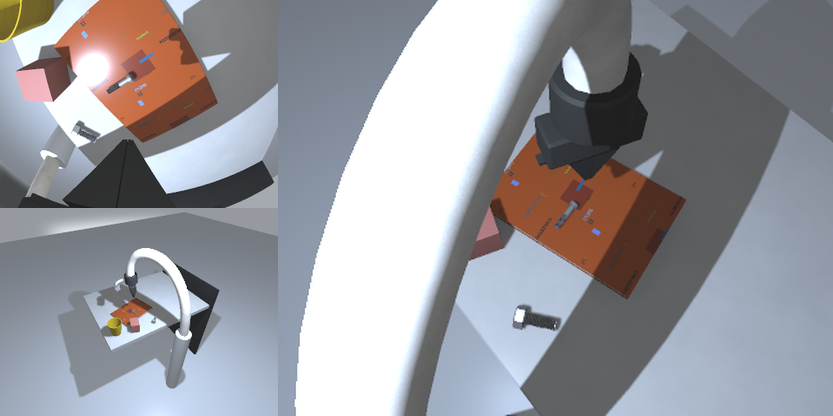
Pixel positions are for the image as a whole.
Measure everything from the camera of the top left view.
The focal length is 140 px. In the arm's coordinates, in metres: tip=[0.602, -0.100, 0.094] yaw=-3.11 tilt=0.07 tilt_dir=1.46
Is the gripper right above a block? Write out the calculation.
Block: pixel (44, 79)
Spot straight below the gripper: (135, 85)
Offset right in the image ~ -0.118 m
Offset up in the image ~ 0.031 m
Image right, in the arm's axes = (cos(yaw), sin(yaw)) = (cos(-3.11), sin(-3.11)) = (-1.000, -0.032)
Image up, in the arm's axes = (-sin(yaw), cos(yaw)) = (0.032, -1.000)
Move = offset right * image right + offset up * image up = -0.118 * (-1.000, -0.032) + 0.031 * (0.032, -1.000) = (0.119, -0.027) m
Goal = tip + move = (0.602, -0.100) + (0.119, -0.027) = (0.721, -0.127) m
Length of the move = sqrt(0.119**2 + (-0.027)**2) = 0.122 m
Lined up (within 0.02 m)? 0.122 >= 0.02, so no
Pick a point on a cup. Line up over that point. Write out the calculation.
Cup: pixel (29, 10)
Spot straight below the gripper: (135, 85)
Offset right in the image ~ -0.119 m
Offset up in the image ~ 0.122 m
Image right, in the arm's axes = (cos(yaw), sin(yaw)) = (cos(-3.11), sin(-3.11)) = (-1.000, -0.032)
Image up, in the arm's axes = (-sin(yaw), cos(yaw)) = (0.032, -1.000)
Move = offset right * image right + offset up * image up = -0.119 * (-1.000, -0.032) + 0.122 * (0.032, -1.000) = (0.123, -0.118) m
Goal = tip + move = (0.602, -0.100) + (0.123, -0.118) = (0.725, -0.218) m
Length of the move = sqrt(0.123**2 + (-0.118)**2) = 0.170 m
Lined up to begin with (within 0.02 m)? 0.170 >= 0.02, so no
